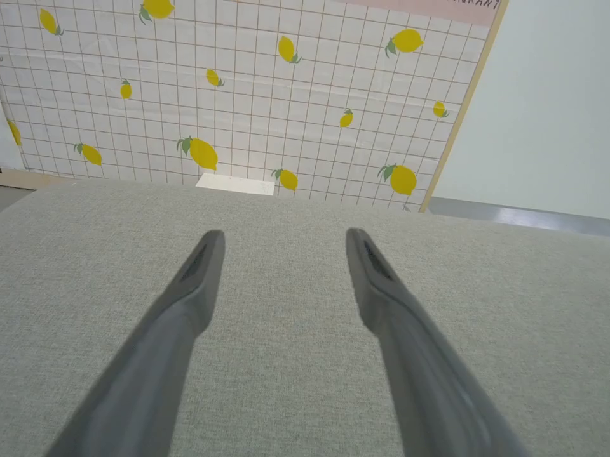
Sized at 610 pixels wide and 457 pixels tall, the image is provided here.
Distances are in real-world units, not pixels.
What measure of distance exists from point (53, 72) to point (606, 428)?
1162mm

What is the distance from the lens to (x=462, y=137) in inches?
41.94

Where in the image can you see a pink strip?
(433, 7)

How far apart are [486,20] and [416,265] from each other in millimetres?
735

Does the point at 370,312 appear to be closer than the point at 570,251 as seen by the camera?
Yes

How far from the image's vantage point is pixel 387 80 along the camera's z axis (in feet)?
2.647

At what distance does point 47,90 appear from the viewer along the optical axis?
2.524 ft

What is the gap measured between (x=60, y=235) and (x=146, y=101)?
64.8 cm

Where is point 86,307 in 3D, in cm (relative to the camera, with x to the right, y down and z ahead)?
(-16.9, 6.2, 22.6)

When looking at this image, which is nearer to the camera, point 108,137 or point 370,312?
point 370,312

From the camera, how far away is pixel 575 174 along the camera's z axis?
45.63 inches

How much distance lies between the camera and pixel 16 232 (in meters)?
0.291

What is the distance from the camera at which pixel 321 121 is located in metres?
0.857

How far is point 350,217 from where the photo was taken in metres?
0.402

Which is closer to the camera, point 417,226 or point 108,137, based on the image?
point 417,226

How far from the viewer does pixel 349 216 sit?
40.6 cm

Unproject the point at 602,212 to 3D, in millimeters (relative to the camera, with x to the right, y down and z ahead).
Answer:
(1122, -62, 1250)

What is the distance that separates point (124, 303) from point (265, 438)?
0.479 feet
